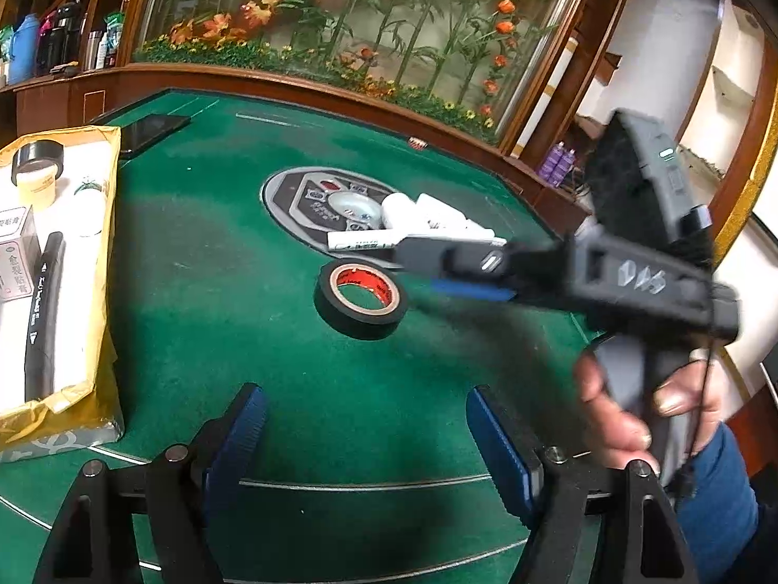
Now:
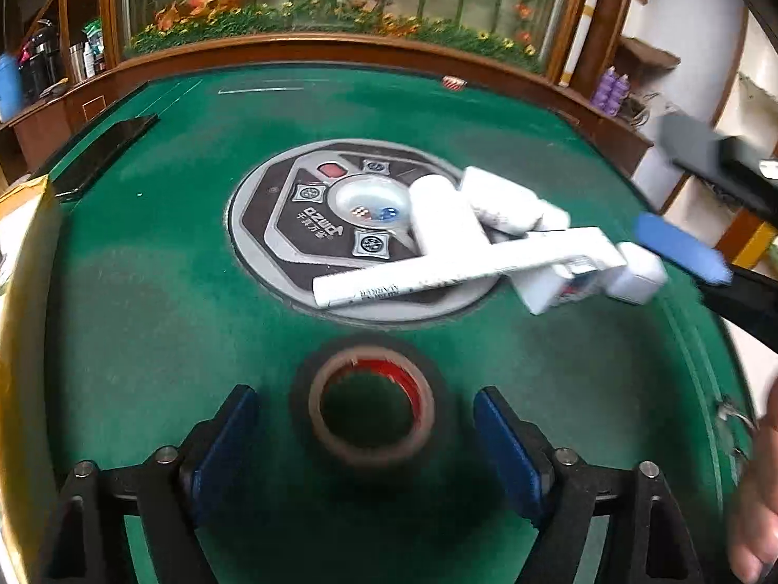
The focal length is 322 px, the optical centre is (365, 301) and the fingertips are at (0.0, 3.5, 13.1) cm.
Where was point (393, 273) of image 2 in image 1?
[376, 234]
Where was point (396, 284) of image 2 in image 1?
[377, 241]
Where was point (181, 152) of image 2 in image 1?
[216, 149]
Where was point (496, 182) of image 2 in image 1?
[440, 204]
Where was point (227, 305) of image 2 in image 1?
[266, 240]
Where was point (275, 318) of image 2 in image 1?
[300, 251]
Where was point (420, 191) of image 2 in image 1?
[391, 201]
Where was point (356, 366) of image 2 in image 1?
[353, 278]
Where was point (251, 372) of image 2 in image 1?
[286, 273]
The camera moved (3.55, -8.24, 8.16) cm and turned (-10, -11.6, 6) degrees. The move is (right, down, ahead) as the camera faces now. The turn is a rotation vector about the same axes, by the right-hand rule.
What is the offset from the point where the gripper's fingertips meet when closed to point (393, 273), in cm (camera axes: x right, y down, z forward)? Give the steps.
Match in image 1: (376, 234)
Lens distortion: small
Corrected for the turn = (376, 234) rotated by (10, 11.6, -6) degrees = (434, 165)
Parallax in y = 165 - 273 = -108 px
Pixels from centre = 165 - 301 = -136 px
Depth = (focal length * move down - pixels from centre * move ahead) / parallax = (322 * (-8.24) - (-136) * 8.16) / (-108) = (-2653.28 - (-1109.76)) / (-108) = -1543.52 / (-108) = 14.3 cm
Right of the camera = (x - centre x) * depth / focal length = (393 - 365) * 14.3 / 322 = 1.2 cm
Down from the camera = (y - centre y) * depth / focal length = (273 - 301) * 14.3 / 322 = -1.2 cm
From the fingertips = (right, down, depth) - fingertips = (1.2, -1.2, 14.3) - (0.0, 3.5, 13.1) = (1.2, -4.7, 1.2) cm
Between the fingers? no
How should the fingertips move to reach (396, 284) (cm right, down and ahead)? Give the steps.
Match in image 1: (377, 241)
Lens distortion: small
Corrected for the turn = (377, 241) rotated by (10, 11.6, -6) degrees = (436, 173)
Parallax in y = 173 - 284 = -111 px
Pixels from centre = 173 - 301 = -128 px
Depth = (focal length * move down - pixels from centre * move ahead) / parallax = (322 * (-8.24) - (-128) * 8.16) / (-111) = (-2653.28 - (-1044.48)) / (-111) = -1608.8 / (-111) = 14.5 cm
Right of the camera = (x - centre x) * depth / focal length = (396 - 365) * 14.5 / 322 = 1.4 cm
Down from the camera = (y - centre y) * depth / focal length = (284 - 301) * 14.5 / 322 = -0.8 cm
From the fingertips = (right, down, depth) - fingertips = (1.4, -0.8, 14.5) - (0.0, 3.5, 13.1) = (1.4, -4.3, 1.4) cm
Between the fingers? no
